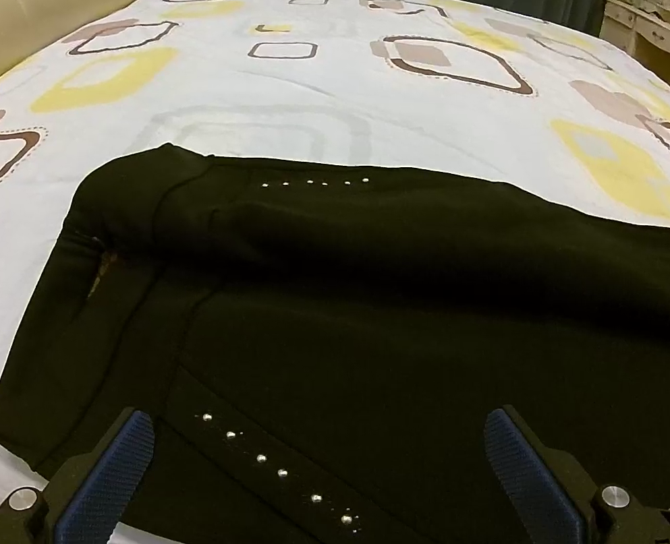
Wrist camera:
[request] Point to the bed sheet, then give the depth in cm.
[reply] (x=249, y=67), 56.0 cm
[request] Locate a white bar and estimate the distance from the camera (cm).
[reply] I don't see any white bar in this image.
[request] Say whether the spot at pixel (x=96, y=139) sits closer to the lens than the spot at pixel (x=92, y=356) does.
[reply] no
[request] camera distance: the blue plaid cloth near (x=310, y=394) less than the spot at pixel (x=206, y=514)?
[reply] I can't tell, because I don't see any blue plaid cloth.
